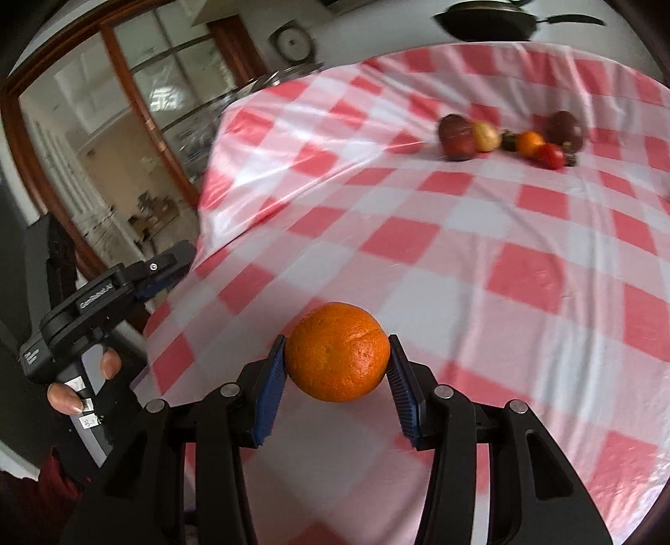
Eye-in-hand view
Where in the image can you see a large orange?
(337,351)

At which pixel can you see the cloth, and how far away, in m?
(460,251), 0.18m

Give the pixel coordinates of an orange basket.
no orange basket visible

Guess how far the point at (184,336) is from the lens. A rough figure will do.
0.23m

